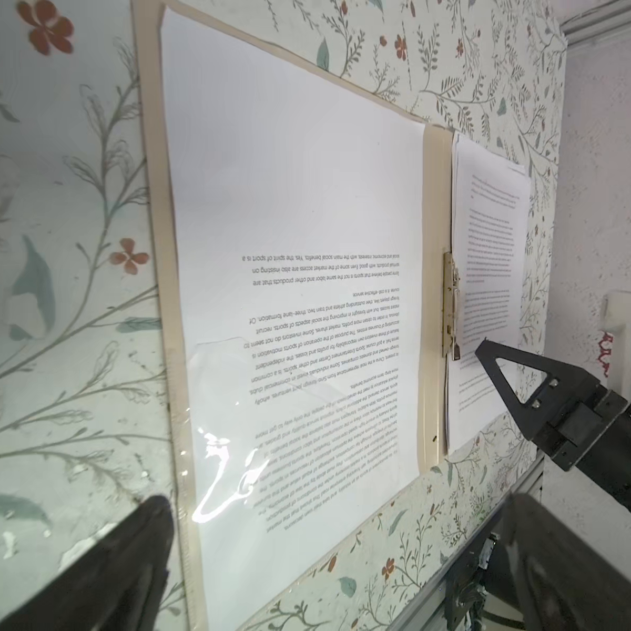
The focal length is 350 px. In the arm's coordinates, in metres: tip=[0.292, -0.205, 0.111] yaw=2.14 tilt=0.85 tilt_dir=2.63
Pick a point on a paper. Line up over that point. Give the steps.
Paper: at (297, 163)
Spot straight below the gripper: (177, 409)
Gap right in the picture ≈ 0.075 m
Gap up in the picture ≈ 0.122 m
Picture right, in the arm's axes = (cos(yaw), sin(yaw)) = (cos(2.14), sin(2.14)) = (-0.539, 0.842)
Picture up, in the arm's axes = (-sin(yaw), cos(yaw)) = (-0.842, -0.539)
Move = gap right × picture right + gap up × picture up = 0.075 × (-0.539, 0.842) + 0.122 × (-0.842, -0.539) = (-0.143, -0.003) m
New position = tip + move = (0.292, -0.205) + (-0.143, -0.003) = (0.149, -0.208) m
Distance to move = √((-0.143)² + (-0.003)²) = 0.143 m
Lined up before moving (within 0.02 m)? 0.143 ≥ 0.02, so no
